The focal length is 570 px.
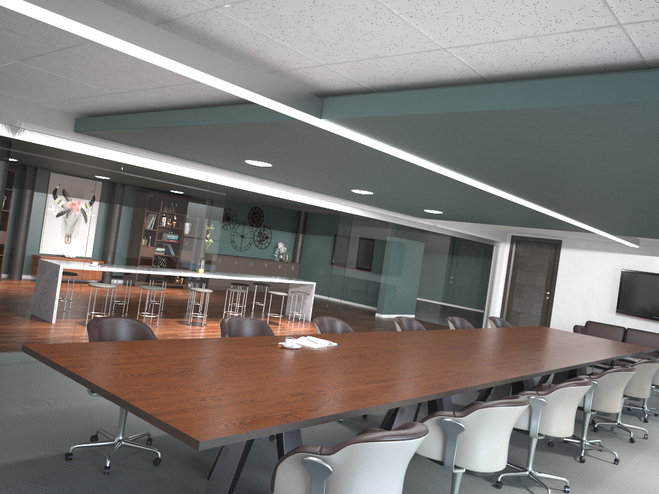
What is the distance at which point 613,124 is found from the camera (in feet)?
7.77

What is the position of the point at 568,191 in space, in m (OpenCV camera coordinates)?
(1.80, -0.42, 4.30)

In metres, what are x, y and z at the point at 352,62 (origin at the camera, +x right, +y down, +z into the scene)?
(0.10, -0.83, 2.55)

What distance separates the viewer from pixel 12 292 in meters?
4.81

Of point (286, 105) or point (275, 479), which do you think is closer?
point (275, 479)

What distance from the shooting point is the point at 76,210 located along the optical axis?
5140mm

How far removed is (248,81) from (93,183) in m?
3.14

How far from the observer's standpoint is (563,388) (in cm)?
346

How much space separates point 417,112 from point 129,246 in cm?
381

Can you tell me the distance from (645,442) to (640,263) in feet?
19.5

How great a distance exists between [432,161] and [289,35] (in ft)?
5.87

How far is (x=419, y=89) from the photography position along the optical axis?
2663 millimetres

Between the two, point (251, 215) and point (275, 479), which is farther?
point (251, 215)

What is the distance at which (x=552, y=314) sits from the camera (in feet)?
36.7

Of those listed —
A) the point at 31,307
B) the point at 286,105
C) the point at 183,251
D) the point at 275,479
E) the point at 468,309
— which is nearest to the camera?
the point at 275,479

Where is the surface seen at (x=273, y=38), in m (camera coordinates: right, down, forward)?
(-0.23, -0.87, 2.39)

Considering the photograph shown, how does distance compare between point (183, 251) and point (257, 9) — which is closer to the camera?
point (257, 9)

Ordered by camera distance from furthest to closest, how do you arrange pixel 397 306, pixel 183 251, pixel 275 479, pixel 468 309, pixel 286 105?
pixel 468 309 > pixel 397 306 > pixel 183 251 > pixel 286 105 > pixel 275 479

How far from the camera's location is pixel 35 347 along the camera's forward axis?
2643 mm

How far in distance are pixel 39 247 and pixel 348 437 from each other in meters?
3.09

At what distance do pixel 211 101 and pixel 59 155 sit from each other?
2.03 metres

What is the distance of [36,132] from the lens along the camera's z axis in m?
4.80

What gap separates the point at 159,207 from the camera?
18.9 ft
